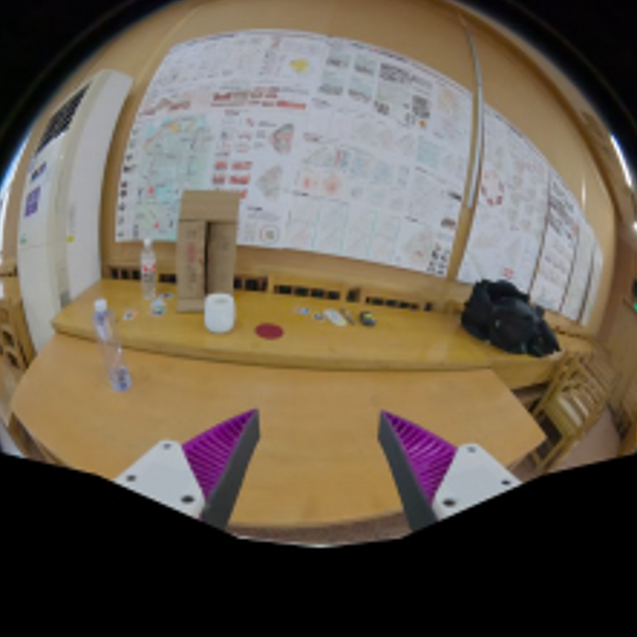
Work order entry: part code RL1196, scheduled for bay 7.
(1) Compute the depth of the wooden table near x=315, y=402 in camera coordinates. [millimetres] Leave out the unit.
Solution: 608
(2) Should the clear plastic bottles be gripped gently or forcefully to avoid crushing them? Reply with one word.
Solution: Gently
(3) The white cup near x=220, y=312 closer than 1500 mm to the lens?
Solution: Yep.
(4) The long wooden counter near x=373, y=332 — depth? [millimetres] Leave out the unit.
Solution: 903
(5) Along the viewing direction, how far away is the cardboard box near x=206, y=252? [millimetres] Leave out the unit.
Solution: 850
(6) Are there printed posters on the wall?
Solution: Yes, large printed posters cover much of the wall.
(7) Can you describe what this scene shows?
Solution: A gripper with two purple-ribbed fingers faces a wooden table in a room with large printed posters on the wall. On the wooden surfaces are clear plastic bottles, a brown cardboard box, a white cup-like container, a dark red disc, a black bag-like bundle and some small items. A tall white appliance stands on the left and wooden chairs are on the right.
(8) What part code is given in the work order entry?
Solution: The part code is RL1196.
